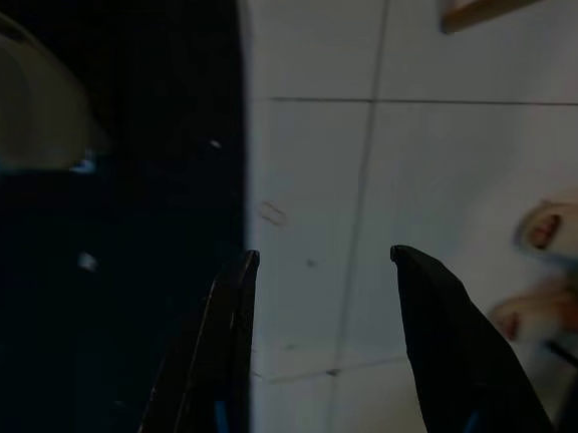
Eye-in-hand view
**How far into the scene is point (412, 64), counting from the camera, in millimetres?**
579 millimetres.

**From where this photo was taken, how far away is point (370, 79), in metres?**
Maybe 0.567 metres.

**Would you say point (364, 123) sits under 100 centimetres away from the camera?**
Yes

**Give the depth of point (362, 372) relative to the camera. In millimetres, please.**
Looks like 781 millimetres.

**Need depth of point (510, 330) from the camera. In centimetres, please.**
That's 84.1 centimetres.

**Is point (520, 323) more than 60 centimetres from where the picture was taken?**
Yes

